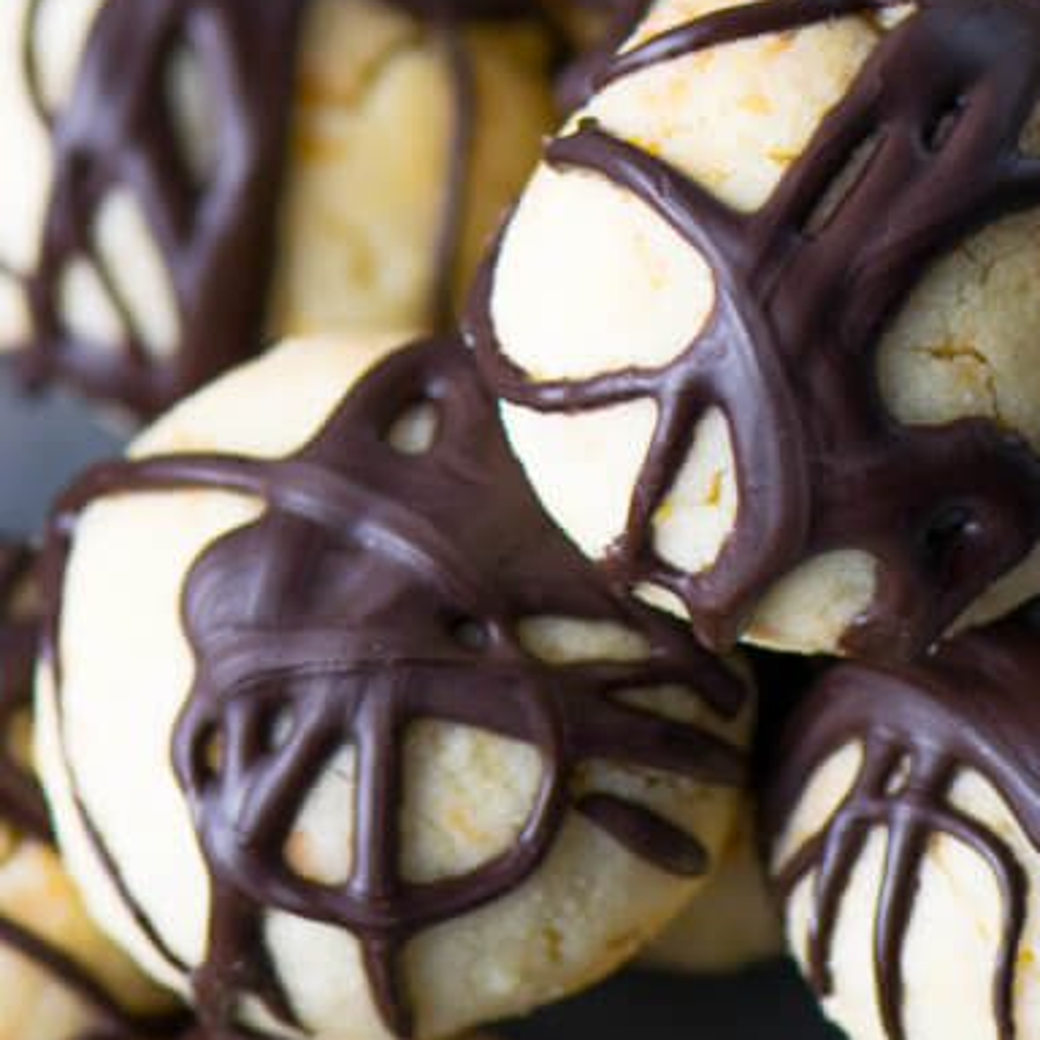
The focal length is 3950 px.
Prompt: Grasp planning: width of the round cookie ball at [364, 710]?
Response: About 4 cm across.

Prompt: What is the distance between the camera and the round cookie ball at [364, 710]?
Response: It's roughly 22 cm from the lens.

